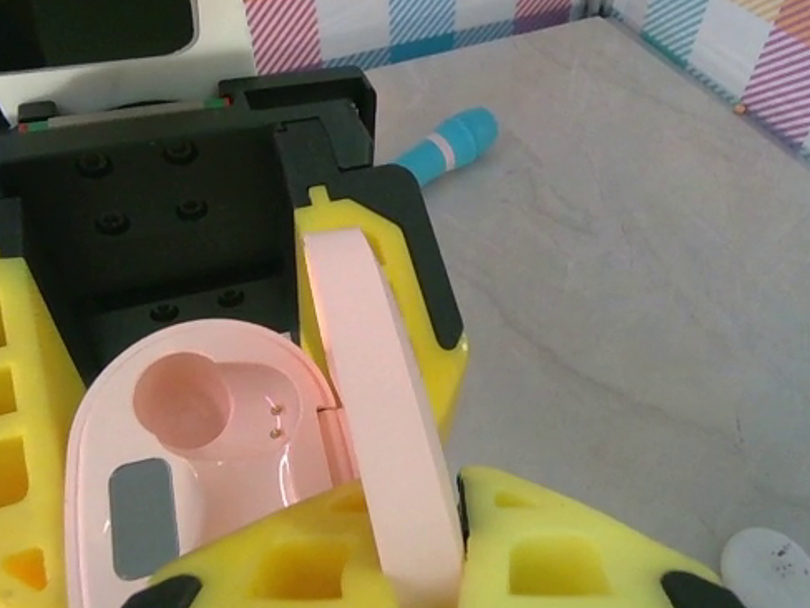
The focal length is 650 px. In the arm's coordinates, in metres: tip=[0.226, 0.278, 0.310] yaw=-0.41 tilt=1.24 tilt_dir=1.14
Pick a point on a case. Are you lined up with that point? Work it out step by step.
Case: at (380, 441)
Where the gripper would land if lowered vertically: (429, 505)
Error right in the picture ≈ -0.007 m
Error up in the picture ≈ -0.006 m (measured in the arm's xy plane; from this camera angle, the point appears above the landing spot)
Picture right, in the arm's axes = (cos(yaw), sin(yaw)) = (cos(-0.41), sin(-0.41)) = (0.917, -0.399)
Picture up, in the arm's axes = (-sin(yaw), cos(yaw)) = (0.399, 0.917)
Move = error right · picture right + error up · picture up = -0.007 · (0.917, -0.399) + (-0.006) · (0.399, 0.917) = (-0.009, -0.003) m
New position = tip + move = (0.226, 0.278) + (-0.009, -0.003) = (0.217, 0.275) m
Distance to move = √((-0.009)² + (-0.003)²) = 0.009 m
Lined up (within 0.02 m)? 0.009 < 0.02, so yes
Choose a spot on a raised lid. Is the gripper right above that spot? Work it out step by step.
Raised lid: at (374, 391)
Where the gripper would land if lowered vertically: (429, 505)
Error right in the picture ≈ -0.008 m
Error up in the picture ≈ -0.001 m
Picture right, in the arm's axes = (cos(yaw), sin(yaw)) = (cos(-0.41), sin(-0.41)) = (0.917, -0.399)
Picture up, in the arm's axes = (-sin(yaw), cos(yaw)) = (0.399, 0.917)
Move = error right · picture right + error up · picture up = -0.008 · (0.917, -0.399) + (-0.001) · (0.399, 0.917) = (-0.008, 0.002) m
New position = tip + move = (0.226, 0.278) + (-0.008, 0.002) = (0.218, 0.280) m
Distance to move = √((-0.008)² + 0.002²) = 0.008 m
Lined up (within 0.02 m)? 0.008 < 0.02, so yes
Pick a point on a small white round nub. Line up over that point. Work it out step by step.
Small white round nub: at (772, 573)
Where the gripper would land if lowered vertically: (429, 505)
Error right in the picture ≈ 0.197 m
Error up in the picture ≈ 0.084 m (measured in the arm's xy plane; from this camera angle, the point appears below the landing spot)
Picture right, in the arm's axes = (cos(yaw), sin(yaw)) = (cos(-0.41), sin(-0.41)) = (0.917, -0.399)
Picture up, in the arm's axes = (-sin(yaw), cos(yaw)) = (0.399, 0.917)
Move = error right · picture right + error up · picture up = 0.197 · (0.917, -0.399) + 0.084 · (0.399, 0.917) = (0.214, -0.002) m
New position = tip + move = (0.226, 0.278) + (0.214, -0.002) = (0.440, 0.276) m
Distance to move = √(0.214² + (-0.002)²) = 0.214 m
Lined up already (within 0.02 m)? 0.214 ≥ 0.02, so no
